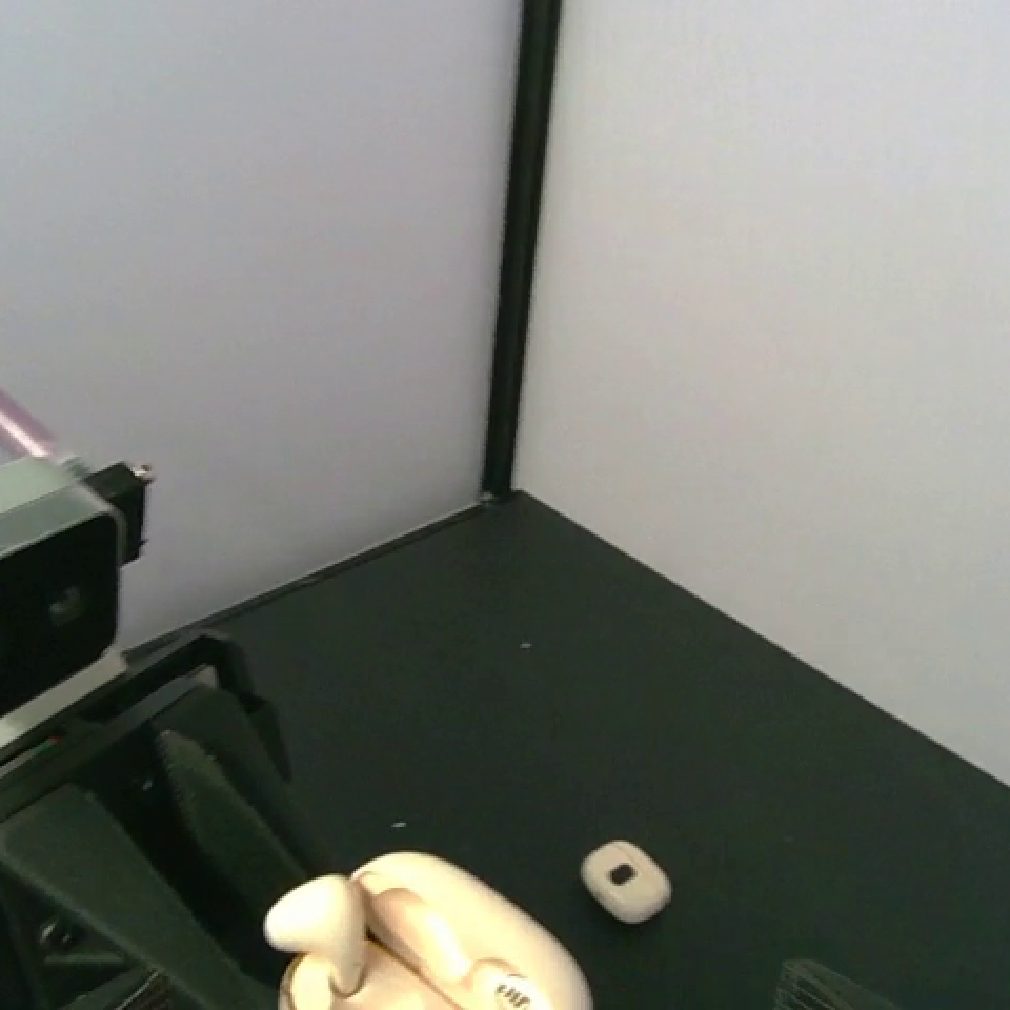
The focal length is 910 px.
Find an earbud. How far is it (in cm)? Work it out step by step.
Pixel: (314, 924)
Opposite edges: (286, 894), (364, 952)
Apparent size = √((364 − 286)² + (952 − 894)²) = 97 px
True size ≈ 1.9 cm
Distance from the camera = focal length × true size ÷ apparent size = 910 × 1.9 ÷ 97 = 17.8 cm
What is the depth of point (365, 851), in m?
0.628
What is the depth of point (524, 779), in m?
0.689
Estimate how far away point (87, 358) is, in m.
0.704
